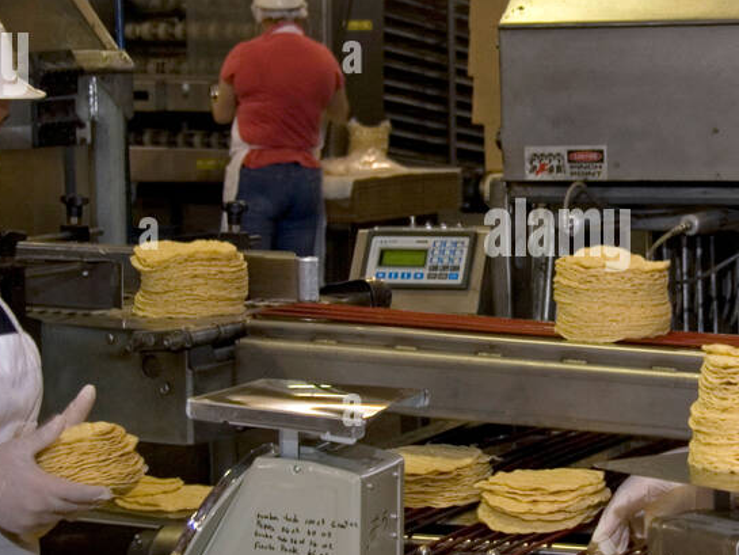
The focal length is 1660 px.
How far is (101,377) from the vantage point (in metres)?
3.07

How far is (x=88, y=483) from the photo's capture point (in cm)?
214

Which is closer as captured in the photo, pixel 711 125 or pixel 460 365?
pixel 460 365

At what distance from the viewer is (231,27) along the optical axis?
799 centimetres

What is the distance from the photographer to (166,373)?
9.72ft

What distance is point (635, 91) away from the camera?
140 inches

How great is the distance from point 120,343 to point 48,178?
5.26 feet

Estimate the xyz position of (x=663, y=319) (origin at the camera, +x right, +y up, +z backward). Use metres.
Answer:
(0.50, -0.07, -2.78)

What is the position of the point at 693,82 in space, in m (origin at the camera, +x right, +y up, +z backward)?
(0.68, 0.41, -3.48)

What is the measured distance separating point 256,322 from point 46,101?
56.5 inches

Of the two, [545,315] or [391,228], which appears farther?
[391,228]

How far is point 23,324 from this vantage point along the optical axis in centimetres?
308

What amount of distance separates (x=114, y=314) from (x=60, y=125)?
51.6 inches

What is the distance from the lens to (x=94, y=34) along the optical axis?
4.37 meters

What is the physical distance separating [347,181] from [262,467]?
545 cm

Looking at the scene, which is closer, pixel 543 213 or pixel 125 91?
pixel 543 213

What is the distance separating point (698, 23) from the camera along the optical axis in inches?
135

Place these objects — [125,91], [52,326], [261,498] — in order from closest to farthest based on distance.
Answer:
[261,498], [52,326], [125,91]

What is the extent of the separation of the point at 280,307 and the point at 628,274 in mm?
775

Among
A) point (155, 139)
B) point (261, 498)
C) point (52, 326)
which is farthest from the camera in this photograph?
point (155, 139)

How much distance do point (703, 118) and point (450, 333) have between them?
0.99 m

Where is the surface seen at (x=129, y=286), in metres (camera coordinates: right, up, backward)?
(-0.47, -0.02, -3.40)

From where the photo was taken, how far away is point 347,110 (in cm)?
737
